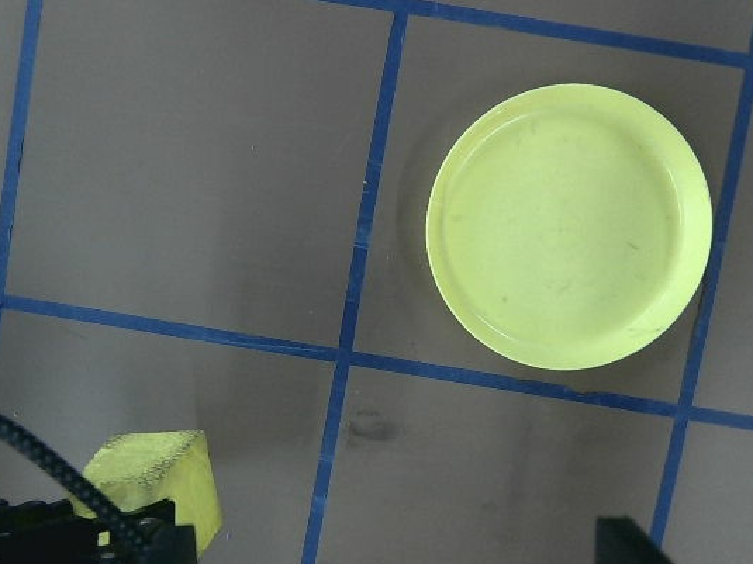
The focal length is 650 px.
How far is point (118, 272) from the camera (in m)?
0.442
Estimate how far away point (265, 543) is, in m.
0.457
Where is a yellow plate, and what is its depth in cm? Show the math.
Position in the image: (569, 214)
Edges: (427, 227), (711, 227)
Span in pixels = 711 - 427 = 284 px
True span ≈ 18.3 cm
Distance from the camera = focal length · true span / span in pixels = 650 · 18.3 / 284 = 41.9 cm
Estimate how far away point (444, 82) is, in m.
0.427
